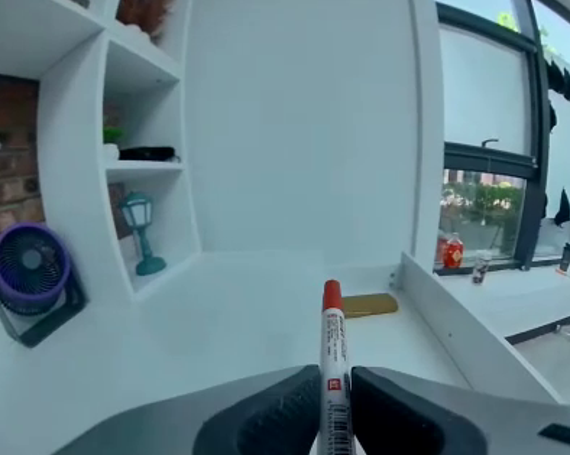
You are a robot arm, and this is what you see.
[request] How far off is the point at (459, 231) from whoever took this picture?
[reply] approx. 99.9 centimeters
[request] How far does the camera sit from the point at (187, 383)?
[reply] approx. 19.5 centimeters
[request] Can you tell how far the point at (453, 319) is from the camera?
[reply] approx. 28.7 centimeters
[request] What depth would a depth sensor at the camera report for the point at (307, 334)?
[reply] approx. 26.1 centimeters
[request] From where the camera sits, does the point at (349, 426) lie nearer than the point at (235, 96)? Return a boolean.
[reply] true
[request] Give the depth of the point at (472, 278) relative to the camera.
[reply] approx. 88.4 centimeters
